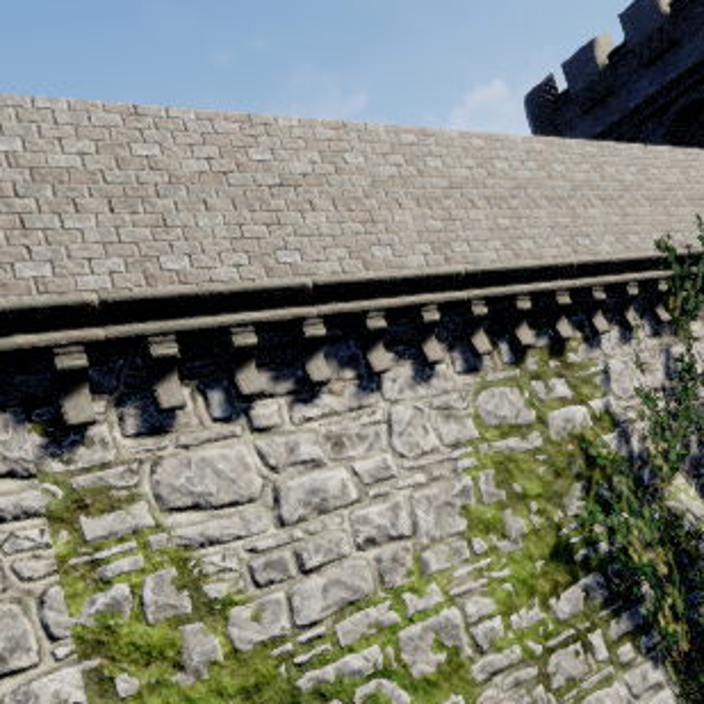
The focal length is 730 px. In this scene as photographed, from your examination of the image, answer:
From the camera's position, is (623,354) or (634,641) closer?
(634,641)

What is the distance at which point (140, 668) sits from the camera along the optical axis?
813 cm

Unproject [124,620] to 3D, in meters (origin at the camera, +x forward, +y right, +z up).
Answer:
(8.21, -2.39, -2.92)

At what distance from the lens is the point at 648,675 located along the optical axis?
37.3ft

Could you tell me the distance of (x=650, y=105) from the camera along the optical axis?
873 inches

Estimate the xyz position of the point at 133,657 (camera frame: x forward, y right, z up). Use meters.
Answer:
(8.14, -2.28, -3.29)

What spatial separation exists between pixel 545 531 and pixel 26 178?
858cm

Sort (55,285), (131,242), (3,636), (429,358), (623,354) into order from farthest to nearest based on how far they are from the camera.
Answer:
(623,354) → (429,358) → (131,242) → (55,285) → (3,636)

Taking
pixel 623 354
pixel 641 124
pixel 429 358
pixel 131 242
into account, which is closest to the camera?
pixel 131 242

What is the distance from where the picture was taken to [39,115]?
9018mm

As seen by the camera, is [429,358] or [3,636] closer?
[3,636]

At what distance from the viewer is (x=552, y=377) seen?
1237 cm

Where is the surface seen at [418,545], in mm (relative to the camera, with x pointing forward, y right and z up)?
(10127, 976, -2731)

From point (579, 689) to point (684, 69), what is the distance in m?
18.2

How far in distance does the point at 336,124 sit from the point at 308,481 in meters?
5.30

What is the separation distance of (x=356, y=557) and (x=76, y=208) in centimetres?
543

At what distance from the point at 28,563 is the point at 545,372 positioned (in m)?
8.16

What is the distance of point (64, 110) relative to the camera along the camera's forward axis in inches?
361

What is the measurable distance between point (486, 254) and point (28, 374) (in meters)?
6.82

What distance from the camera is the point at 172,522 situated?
8.75 m

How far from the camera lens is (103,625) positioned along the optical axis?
8111mm

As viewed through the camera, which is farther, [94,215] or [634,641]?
[634,641]

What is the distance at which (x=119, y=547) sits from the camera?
8.42 meters
